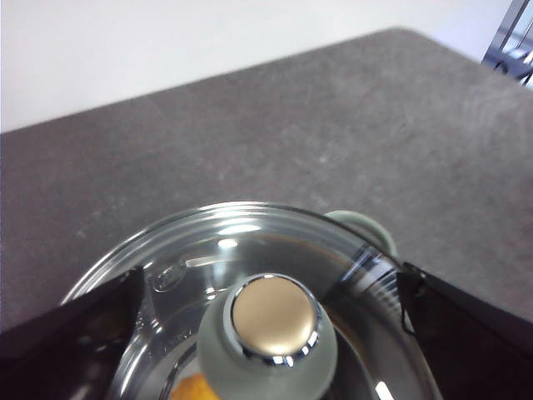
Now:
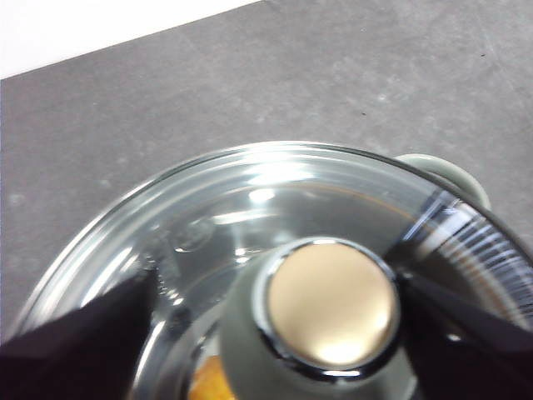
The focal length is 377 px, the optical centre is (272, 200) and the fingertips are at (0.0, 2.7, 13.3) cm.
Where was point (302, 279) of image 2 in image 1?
[255, 301]
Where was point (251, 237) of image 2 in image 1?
[215, 278]
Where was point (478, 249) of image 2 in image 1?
[396, 291]
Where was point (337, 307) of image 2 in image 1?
[278, 319]
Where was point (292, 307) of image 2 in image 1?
[248, 318]
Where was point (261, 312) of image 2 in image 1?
[228, 323]
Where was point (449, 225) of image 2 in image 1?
[374, 271]
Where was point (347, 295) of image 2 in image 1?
[285, 311]
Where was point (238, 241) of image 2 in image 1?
[205, 281]
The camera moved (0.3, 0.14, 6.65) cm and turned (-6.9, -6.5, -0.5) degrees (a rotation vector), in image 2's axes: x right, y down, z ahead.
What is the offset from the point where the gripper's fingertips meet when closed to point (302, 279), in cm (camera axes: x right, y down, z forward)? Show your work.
Match in image 1: (255, 301)
Lens distortion: small
With the camera's turn undone = (255, 301) rotated by (6.9, 6.5, 0.5) degrees = (297, 254)
Parallax in y = 254 - 279 = -25 px
Pixels from centre = 254 - 200 = 54 px
Depth = (focal length * move down - pixels from centre * move ahead) / parallax = (377 * 0.14 - 54 * 6.65) / (-25) = (52.78 - 359.1) / (-25) = -306.32 / (-25) = 12.3 cm
Right of the camera = (x - centre x) * depth / focal length = (302 - 272) * 12.3 / 377 = 1.0 cm
Down from the camera = (y - centre y) * depth / focal length = (279 - 200) * 12.3 / 377 = 2.6 cm
From the fingertips = (right, down, depth) - fingertips = (1.0, 2.6, 12.3) - (0.0, 2.7, 13.3) = (1.0, -0.1, -1.0) cm
Between the fingers? yes
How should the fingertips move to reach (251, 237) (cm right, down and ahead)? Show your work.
Match in image 1: (215, 278)
Lens distortion: small
With the camera's turn undone = (215, 278) rotated by (6.9, 6.5, 0.5) degrees = (258, 231)
Parallax in x = 258 - 251 = 7 px, too small to triangulate
Estimated depth ≈ 22.3 cm
Right of the camera = (x - centre x) * depth / focal length = (251 - 272) * 22.3 / 377 = -1.2 cm
Down from the camera = (y - centre y) * depth / focal length = (237 - 200) * 22.3 / 377 = 2.2 cm
From the fingertips = (right, down, depth) - fingertips = (-1.2, 2.2, 22.3) - (0.0, 2.7, 13.3) = (-1.2, -0.5, 9.0) cm
Between the fingers? no
